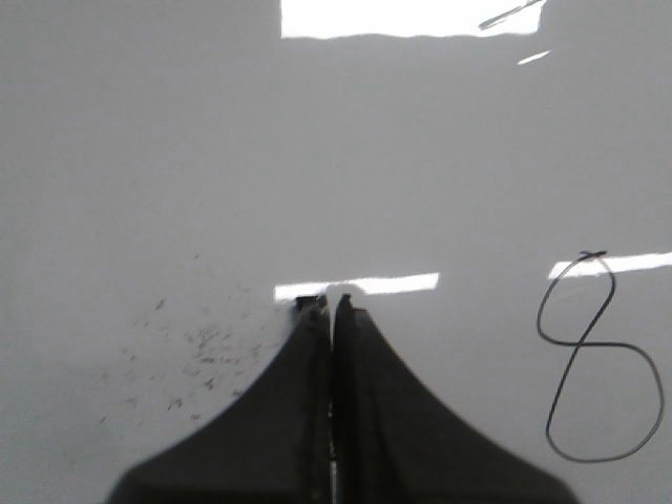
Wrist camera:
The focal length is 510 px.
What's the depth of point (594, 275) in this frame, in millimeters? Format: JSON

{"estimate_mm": 423}

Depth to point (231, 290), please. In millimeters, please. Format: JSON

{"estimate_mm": 373}

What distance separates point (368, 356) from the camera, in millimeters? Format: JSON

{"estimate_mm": 98}

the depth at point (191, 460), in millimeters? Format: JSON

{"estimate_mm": 61}

